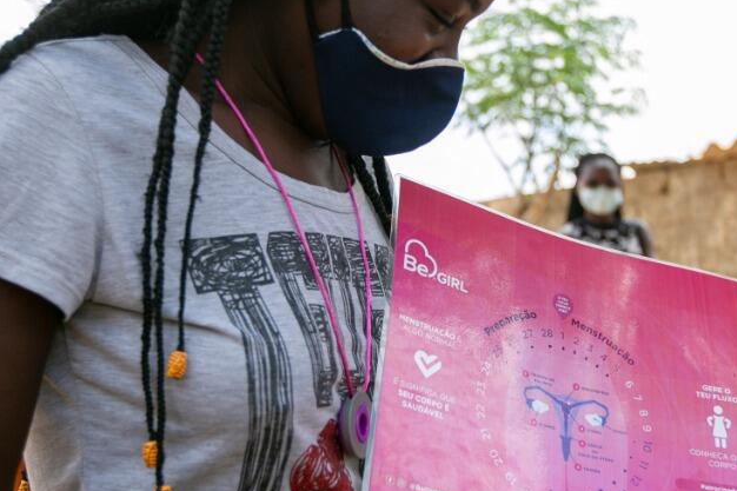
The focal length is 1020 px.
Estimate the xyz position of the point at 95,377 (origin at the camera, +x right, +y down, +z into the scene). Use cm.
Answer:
(-24, 12, 93)

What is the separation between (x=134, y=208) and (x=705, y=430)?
2.09 feet

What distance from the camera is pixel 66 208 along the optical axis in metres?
0.89

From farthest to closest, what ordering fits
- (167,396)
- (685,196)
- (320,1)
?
(685,196), (320,1), (167,396)

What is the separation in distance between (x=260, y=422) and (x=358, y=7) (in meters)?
0.45

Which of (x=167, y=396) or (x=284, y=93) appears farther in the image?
(x=284, y=93)

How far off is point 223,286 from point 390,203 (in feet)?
1.50

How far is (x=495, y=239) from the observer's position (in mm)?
1043

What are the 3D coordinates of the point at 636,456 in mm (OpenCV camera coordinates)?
(271, 213, 1012)

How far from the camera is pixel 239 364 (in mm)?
940

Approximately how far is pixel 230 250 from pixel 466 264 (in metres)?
0.23

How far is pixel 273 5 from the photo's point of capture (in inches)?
44.8

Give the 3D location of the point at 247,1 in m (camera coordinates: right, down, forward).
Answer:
(-0.13, -0.27, 1.15)

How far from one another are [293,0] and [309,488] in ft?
1.70

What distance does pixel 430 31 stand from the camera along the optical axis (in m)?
1.13

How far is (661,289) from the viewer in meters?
1.13

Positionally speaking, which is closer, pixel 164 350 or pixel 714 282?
pixel 164 350

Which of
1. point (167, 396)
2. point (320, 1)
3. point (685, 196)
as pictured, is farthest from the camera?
point (685, 196)

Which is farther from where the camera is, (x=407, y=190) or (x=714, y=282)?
(x=714, y=282)

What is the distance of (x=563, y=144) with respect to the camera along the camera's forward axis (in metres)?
11.3

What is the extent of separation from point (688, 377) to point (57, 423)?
654 mm

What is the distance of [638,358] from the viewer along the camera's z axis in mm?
1079

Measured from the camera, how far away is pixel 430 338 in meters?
0.94
